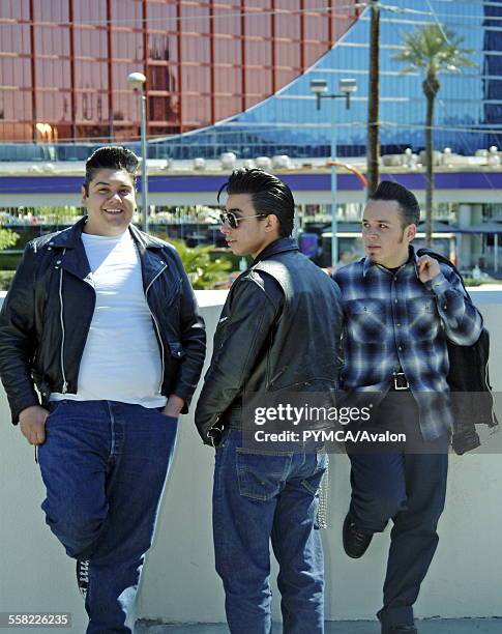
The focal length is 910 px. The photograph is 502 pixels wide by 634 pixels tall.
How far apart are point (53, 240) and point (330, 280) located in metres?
0.85

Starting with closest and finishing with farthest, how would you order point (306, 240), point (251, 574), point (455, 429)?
point (251, 574)
point (455, 429)
point (306, 240)

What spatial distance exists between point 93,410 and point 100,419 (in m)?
0.03

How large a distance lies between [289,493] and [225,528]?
0.72ft

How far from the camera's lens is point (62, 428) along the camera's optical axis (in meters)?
2.67

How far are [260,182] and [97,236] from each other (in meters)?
0.57

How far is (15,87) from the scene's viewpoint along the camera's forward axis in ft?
252

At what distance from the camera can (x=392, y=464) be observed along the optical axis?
2.96 metres

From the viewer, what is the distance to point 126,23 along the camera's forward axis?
258 ft

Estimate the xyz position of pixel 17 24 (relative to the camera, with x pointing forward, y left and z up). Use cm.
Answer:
(7725, 1975, 2469)

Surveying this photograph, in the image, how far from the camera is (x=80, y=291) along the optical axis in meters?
2.71

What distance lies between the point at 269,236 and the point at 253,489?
0.73m

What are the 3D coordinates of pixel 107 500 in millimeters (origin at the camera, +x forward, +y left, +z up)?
(2730, 429, -548)

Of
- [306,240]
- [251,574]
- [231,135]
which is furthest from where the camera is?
[231,135]

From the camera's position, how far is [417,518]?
9.96 ft

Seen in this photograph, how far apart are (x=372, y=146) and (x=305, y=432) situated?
2505cm

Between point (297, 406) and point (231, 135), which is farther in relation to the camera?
point (231, 135)

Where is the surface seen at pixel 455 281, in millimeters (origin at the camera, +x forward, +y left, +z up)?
(3014, -675, 118)

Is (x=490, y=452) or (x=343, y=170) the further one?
(x=343, y=170)

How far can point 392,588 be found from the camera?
3.08 meters

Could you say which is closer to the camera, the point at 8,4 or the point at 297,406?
the point at 297,406

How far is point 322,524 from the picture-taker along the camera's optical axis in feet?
9.30

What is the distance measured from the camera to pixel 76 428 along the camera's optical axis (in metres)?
2.67
